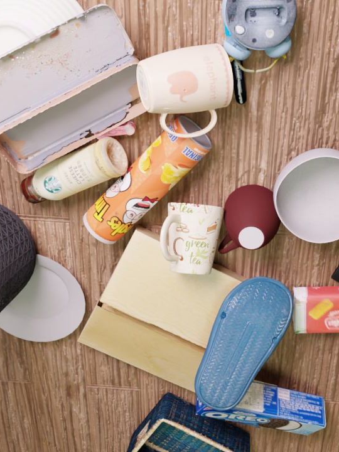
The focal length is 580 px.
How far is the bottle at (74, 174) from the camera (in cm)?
81.6
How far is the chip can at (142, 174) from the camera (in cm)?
82.0
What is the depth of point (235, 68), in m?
0.754
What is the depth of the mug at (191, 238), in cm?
81.0
